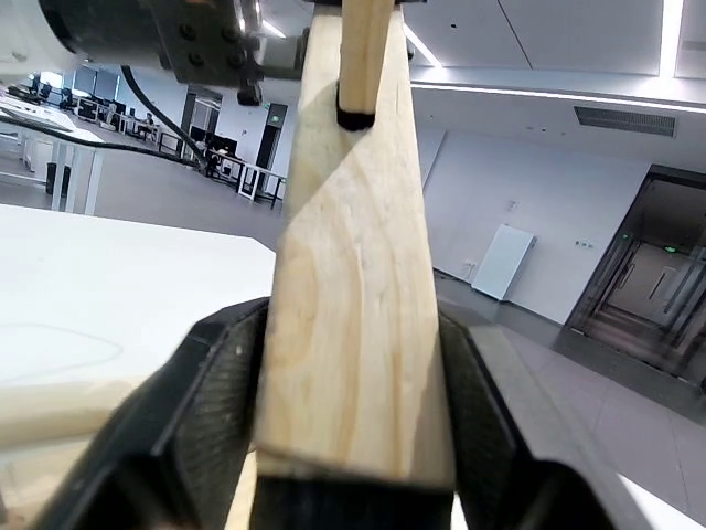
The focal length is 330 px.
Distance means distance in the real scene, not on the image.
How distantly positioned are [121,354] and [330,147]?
1.059 ft

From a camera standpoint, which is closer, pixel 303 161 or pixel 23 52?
pixel 303 161

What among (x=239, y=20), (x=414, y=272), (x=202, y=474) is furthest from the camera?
(x=239, y=20)

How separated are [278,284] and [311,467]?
4.0cm

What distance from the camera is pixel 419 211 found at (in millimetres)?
90

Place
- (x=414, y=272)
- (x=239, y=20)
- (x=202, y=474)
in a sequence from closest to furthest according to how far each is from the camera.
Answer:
(x=202, y=474) < (x=414, y=272) < (x=239, y=20)

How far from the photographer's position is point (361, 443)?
2.64 inches

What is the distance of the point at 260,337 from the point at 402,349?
0.036 metres

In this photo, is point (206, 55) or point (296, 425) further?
point (206, 55)

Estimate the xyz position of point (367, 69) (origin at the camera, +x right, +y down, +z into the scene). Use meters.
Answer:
(0.004, -0.051, 0.081)

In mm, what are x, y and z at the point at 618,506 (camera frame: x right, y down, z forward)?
(37, 31, 46)

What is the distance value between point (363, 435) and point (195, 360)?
3.6cm

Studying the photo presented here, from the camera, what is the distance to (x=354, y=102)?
0.289 ft

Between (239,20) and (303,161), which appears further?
(239,20)

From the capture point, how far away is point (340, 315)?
7.8cm

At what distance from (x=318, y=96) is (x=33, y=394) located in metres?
0.262

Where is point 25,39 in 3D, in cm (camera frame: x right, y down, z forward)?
(-16.3, -12.1, 15.9)

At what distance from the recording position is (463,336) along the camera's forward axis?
0.072 metres

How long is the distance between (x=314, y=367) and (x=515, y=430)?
40 mm

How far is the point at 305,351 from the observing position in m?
0.074

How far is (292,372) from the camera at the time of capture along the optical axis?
2.85 inches

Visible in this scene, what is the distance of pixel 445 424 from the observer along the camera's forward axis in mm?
70

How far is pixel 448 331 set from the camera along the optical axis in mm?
78
